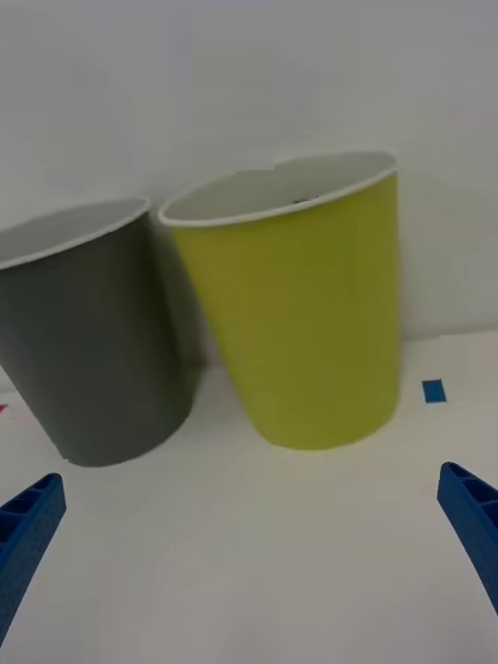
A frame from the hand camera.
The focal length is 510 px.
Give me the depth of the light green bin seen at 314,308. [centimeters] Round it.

38 cm

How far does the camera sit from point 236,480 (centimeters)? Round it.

45 cm

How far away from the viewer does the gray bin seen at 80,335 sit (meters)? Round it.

0.43 m

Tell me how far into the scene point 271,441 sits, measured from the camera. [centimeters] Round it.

49 cm

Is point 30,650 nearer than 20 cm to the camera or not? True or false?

false

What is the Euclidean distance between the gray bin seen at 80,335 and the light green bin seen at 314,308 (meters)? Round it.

0.20 m

